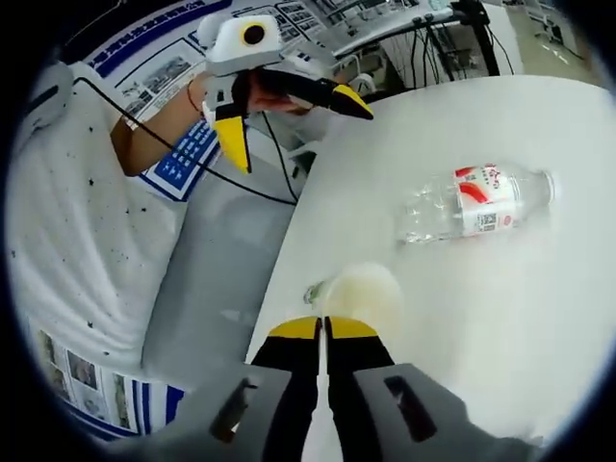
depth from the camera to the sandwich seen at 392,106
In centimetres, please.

I can't tell, because I don't see any sandwich.

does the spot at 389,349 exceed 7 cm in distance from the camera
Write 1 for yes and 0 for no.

1

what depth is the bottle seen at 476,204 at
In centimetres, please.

Somewhere near 12.0 cm.

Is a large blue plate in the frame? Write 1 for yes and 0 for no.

0

